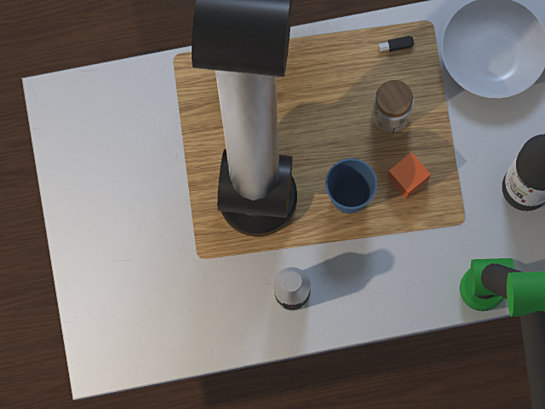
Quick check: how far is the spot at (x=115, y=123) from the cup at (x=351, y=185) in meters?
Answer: Estimated: 0.39 meters.
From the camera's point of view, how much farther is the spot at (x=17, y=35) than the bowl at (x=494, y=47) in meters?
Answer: About 0.67 meters.
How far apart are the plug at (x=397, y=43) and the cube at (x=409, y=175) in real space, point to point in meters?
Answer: Just about 0.23 meters.
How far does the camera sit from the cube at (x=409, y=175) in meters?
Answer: 2.13 meters, roughly.
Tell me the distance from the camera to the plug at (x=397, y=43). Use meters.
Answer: Looks like 2.21 meters.
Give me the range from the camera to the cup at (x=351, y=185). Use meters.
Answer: I'd estimate 2.17 meters.
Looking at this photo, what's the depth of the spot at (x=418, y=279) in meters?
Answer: The depth is 2.15 meters.
